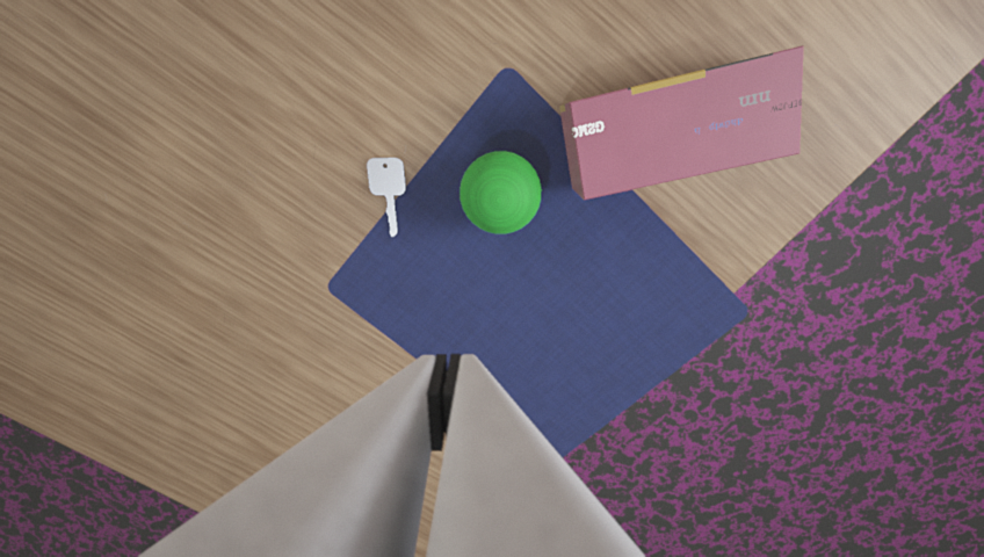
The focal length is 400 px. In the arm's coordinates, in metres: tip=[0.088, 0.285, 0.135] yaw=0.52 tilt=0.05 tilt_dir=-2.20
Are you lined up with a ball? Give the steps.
Ball: at (500, 192)
Spot straight below the gripper: (489, 215)
Offset right in the image: about 0.007 m
Offset up in the image: about 0.016 m
Image right, in the arm's axes = (cos(yaw), sin(yaw)) = (cos(0.52), sin(0.52)) = (0.868, 0.497)
Image up, in the arm's axes = (-sin(yaw), cos(yaw)) = (-0.497, 0.868)
Move = offset right * image right + offset up * image up = 0.007 * (0.868, 0.497) + 0.016 * (-0.497, 0.868) = (-0.002, 0.017) m
Target = tip + move = (0.088, 0.285) + (-0.002, 0.017) = (0.086, 0.302) m
Distance to move = sqrt((-0.002)^2 + 0.017^2) = 0.017 m
Lined up (within 0.02 m)? 0.017 < 0.02, so yes
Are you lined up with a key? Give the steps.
Key: at (388, 183)
Spot straight below the gripper: (489, 215)
Offset right in the image: about -0.081 m
Offset up in the image: about 0.014 m
Image right, in the arm's axes = (cos(yaw), sin(yaw)) = (cos(0.52), sin(0.52)) = (0.868, 0.497)
Image up, in the arm's axes = (-sin(yaw), cos(yaw)) = (-0.497, 0.868)
Move = offset right * image right + offset up * image up = -0.081 * (0.868, 0.497) + 0.014 * (-0.497, 0.868) = (-0.077, -0.028) m
Target = tip + move = (0.088, 0.285) + (-0.077, -0.028) = (0.011, 0.257) m
Distance to move = sqrt((-0.077)^2 + (-0.028)^2) = 0.082 m
Lined up (within 0.02 m)? 0.082 >= 0.02, so no
